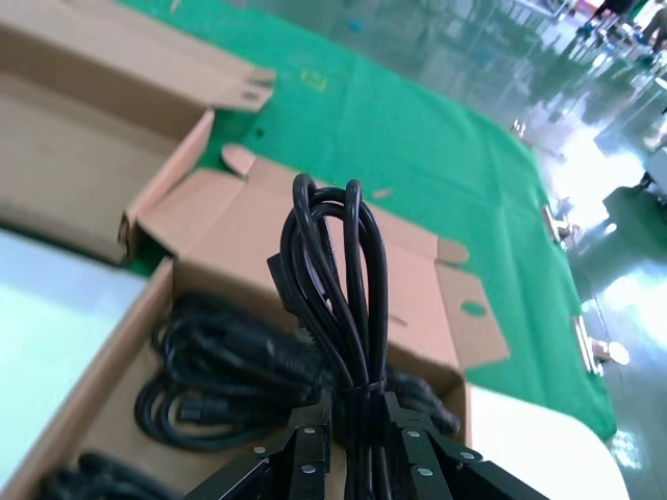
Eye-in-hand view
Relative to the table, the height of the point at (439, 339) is 2 inches.
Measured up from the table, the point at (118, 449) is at 0 inches.
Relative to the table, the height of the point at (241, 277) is 2 inches.
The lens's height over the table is 12 inches.
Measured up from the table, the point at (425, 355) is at 2 inches.
